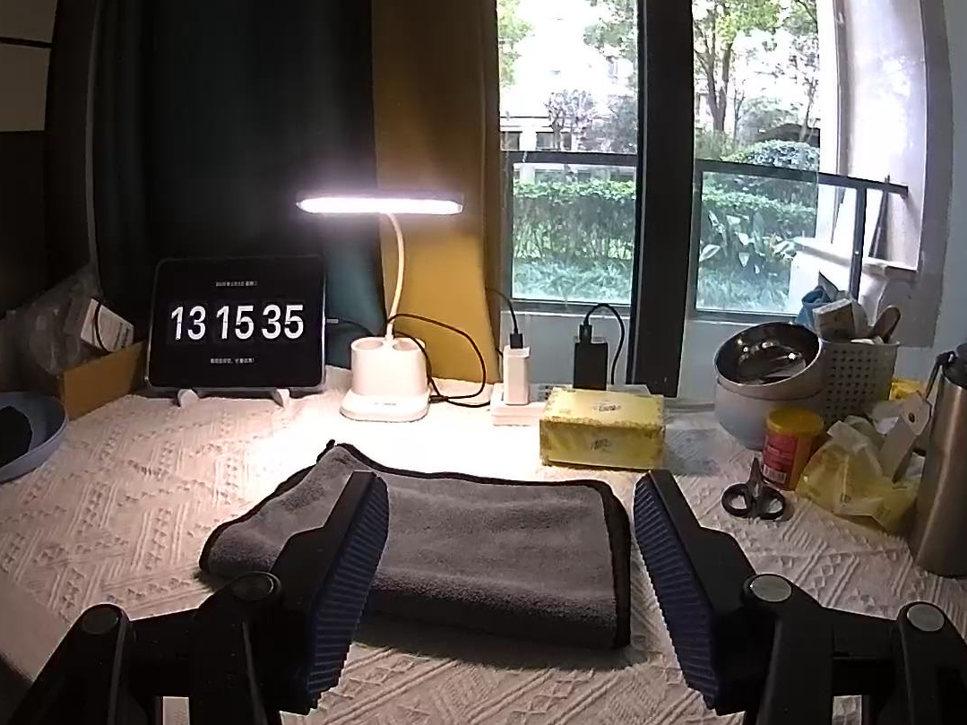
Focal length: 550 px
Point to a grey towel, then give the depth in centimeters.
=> (x=492, y=552), 37.7 cm
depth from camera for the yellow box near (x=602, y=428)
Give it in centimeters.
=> Approx. 51.1 cm.
